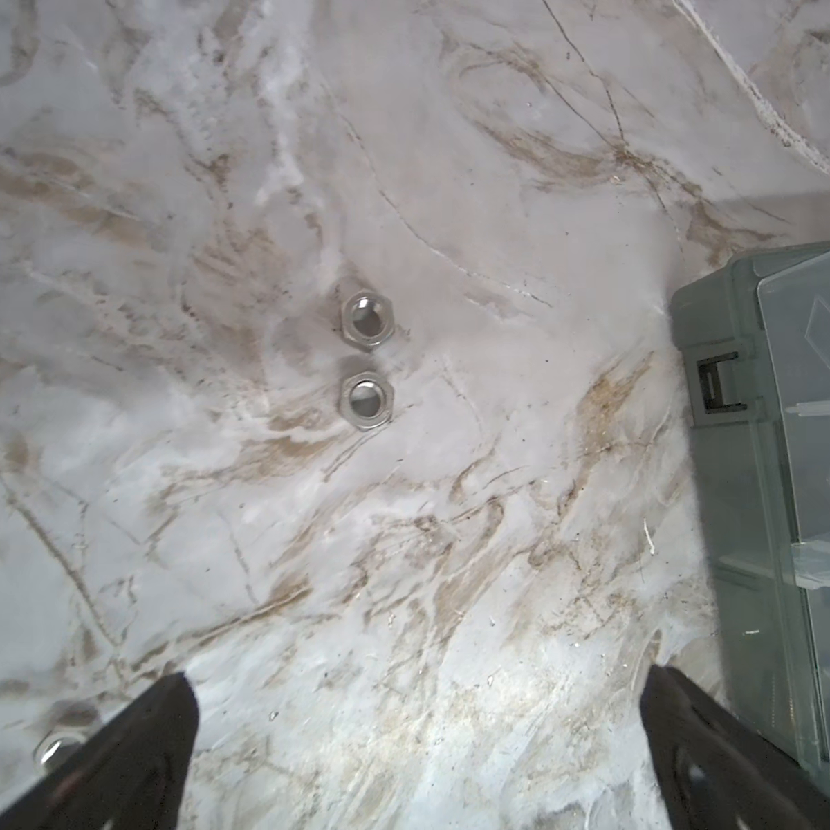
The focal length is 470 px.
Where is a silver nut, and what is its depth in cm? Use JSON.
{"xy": [364, 393], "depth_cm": 22.1}
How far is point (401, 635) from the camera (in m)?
0.223
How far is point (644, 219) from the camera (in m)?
0.256
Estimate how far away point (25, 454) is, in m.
0.190
